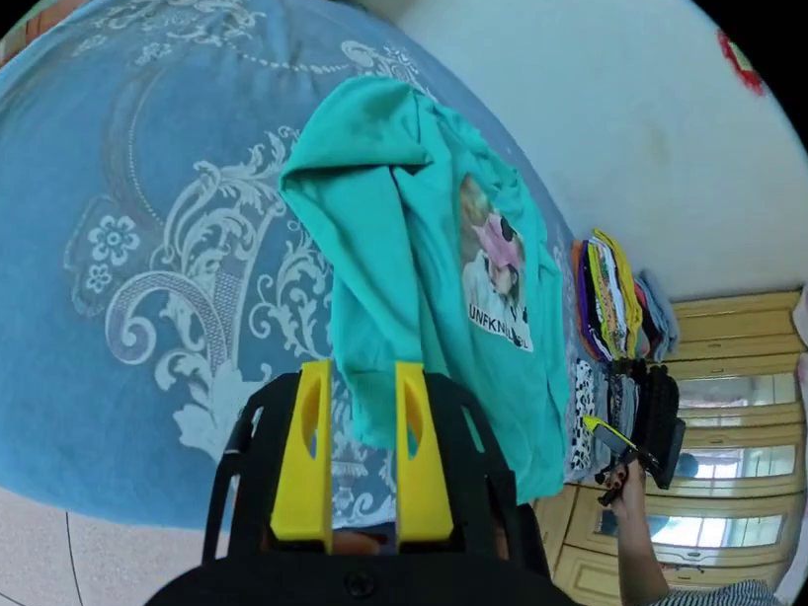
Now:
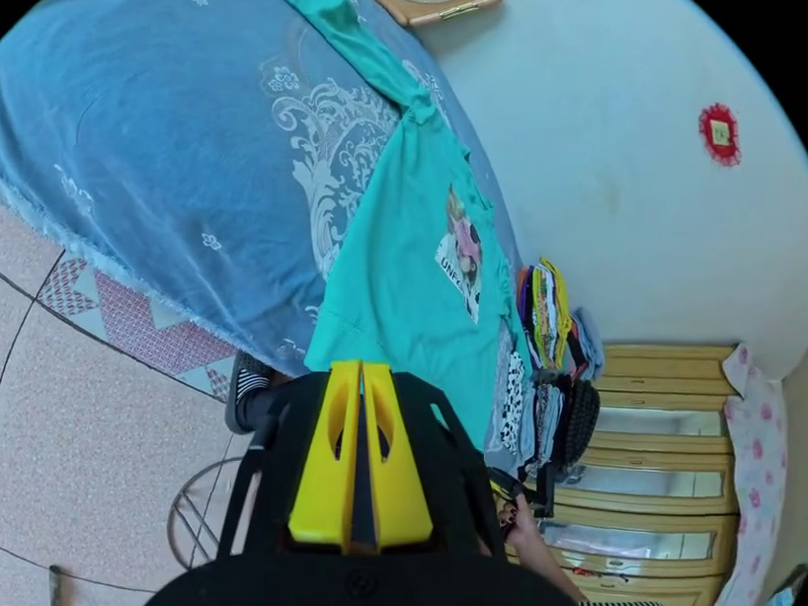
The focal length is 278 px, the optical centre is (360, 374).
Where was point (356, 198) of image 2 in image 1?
hidden
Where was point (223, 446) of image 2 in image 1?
hidden
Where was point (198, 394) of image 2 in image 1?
hidden
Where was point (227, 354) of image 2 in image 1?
hidden
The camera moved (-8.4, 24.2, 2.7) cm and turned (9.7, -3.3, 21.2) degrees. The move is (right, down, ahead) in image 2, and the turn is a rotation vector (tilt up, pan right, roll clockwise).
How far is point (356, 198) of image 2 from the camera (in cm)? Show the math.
In image 1: hidden, so can't triangulate
Estimated depth ~ 52.9 cm
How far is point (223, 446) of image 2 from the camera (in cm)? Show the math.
In image 1: hidden, so can't triangulate
Estimated depth ~ 118.9 cm
